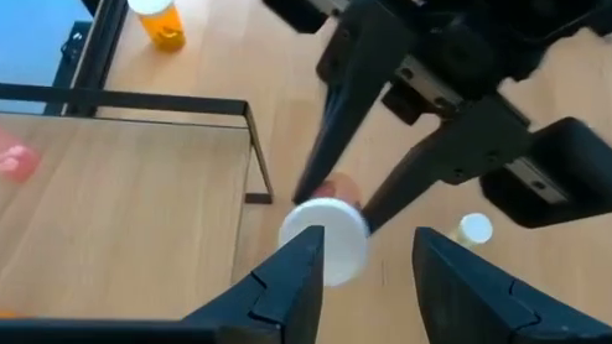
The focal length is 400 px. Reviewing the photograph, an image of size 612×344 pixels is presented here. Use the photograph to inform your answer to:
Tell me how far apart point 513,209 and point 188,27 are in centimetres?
44.7

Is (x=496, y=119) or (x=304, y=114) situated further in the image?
(x=304, y=114)

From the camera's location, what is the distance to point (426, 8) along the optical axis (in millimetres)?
173

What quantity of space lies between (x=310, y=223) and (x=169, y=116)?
0.685 feet

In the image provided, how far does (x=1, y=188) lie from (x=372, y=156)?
32.3cm

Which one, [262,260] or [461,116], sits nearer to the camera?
[461,116]

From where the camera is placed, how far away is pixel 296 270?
77 mm

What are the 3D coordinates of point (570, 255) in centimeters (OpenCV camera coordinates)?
(27.7, 8.8, 39.8)

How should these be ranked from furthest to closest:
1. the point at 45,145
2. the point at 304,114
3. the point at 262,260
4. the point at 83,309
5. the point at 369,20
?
the point at 304,114 > the point at 262,260 > the point at 45,145 > the point at 83,309 > the point at 369,20

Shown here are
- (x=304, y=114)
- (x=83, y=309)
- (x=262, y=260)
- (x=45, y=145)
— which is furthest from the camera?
(x=304, y=114)

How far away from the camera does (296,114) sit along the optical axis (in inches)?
18.32

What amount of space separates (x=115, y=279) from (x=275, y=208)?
0.19 meters

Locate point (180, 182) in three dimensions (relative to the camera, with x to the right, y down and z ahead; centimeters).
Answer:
(-8.2, 0.7, 27.1)

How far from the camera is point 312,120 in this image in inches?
18.19

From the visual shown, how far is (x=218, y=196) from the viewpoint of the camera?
10.57 inches

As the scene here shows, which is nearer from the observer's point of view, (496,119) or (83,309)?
(496,119)

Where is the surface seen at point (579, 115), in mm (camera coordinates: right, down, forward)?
(336, -69, 467)

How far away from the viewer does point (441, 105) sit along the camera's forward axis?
19.5 cm

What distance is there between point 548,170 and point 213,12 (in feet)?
1.51

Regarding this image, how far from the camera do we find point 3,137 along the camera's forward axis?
0.25 m

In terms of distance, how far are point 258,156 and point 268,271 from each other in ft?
0.81

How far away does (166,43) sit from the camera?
1.586ft

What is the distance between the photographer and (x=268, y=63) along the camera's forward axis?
0.49 metres
